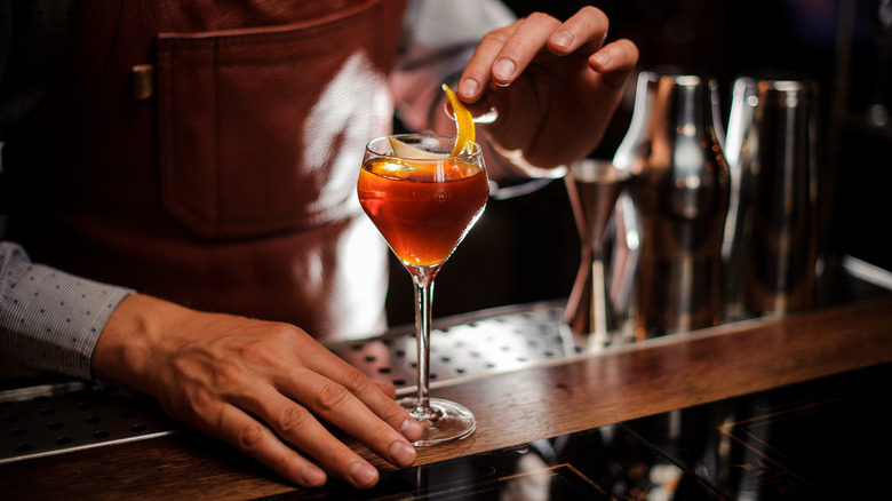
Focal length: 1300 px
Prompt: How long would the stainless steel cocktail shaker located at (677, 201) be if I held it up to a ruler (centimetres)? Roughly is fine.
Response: 19

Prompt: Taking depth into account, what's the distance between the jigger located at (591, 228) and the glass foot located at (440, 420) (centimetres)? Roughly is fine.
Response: 22

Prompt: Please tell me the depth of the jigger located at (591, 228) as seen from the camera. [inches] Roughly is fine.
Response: 37

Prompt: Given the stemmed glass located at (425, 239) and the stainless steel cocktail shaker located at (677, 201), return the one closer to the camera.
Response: stemmed glass

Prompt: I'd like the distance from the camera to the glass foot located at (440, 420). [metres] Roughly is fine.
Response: 0.77

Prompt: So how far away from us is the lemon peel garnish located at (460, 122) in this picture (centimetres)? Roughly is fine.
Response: 77

